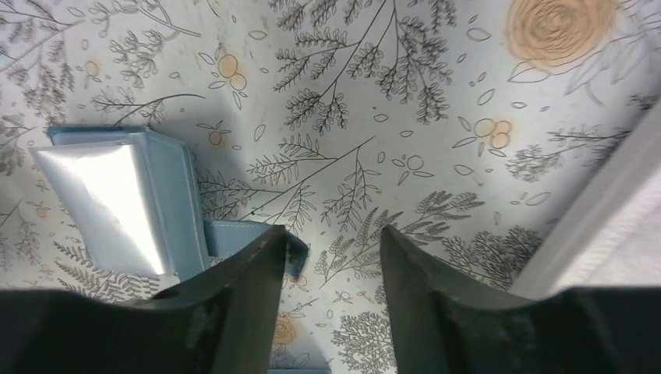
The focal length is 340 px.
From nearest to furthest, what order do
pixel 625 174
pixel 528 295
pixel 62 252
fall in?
pixel 625 174 → pixel 528 295 → pixel 62 252

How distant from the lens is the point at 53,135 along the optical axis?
0.726ft

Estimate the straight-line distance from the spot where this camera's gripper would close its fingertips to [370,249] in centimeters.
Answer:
5.8

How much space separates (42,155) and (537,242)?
28.5cm

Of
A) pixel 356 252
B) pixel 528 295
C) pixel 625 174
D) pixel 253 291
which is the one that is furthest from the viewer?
pixel 356 252

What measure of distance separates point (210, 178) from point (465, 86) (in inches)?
6.08

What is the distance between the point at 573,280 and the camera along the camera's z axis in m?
0.14

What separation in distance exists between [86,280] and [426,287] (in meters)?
0.30

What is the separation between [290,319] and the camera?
0.769 ft

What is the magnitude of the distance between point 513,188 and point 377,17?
0.11 m

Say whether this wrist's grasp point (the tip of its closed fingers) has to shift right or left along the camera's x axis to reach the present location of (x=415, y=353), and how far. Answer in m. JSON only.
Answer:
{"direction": "right", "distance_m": 0.021}

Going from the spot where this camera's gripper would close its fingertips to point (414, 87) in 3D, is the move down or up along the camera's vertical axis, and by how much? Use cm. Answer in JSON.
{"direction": "up", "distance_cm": 6.8}

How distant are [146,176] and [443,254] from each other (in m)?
0.18

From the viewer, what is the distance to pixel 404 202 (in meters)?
0.18

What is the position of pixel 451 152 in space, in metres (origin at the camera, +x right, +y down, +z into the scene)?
(0.059, -0.019, 0.169)

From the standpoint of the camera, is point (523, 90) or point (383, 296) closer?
point (523, 90)

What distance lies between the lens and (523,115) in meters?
0.15

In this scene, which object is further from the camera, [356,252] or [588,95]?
[356,252]

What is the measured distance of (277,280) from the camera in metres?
0.12

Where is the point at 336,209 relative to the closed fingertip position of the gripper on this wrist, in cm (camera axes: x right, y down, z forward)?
(0.2, -0.7, 4.7)

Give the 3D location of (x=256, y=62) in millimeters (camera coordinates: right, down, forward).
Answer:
(-41, -68, 179)

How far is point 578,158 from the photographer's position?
15.6cm

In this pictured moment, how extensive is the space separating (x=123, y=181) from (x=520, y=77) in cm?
21.9

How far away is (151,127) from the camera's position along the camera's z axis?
20.9 cm

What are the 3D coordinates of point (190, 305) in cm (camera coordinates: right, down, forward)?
(-2.7, 2.2, 6.3)

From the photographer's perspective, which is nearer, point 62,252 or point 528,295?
point 528,295

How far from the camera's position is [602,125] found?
14.9cm
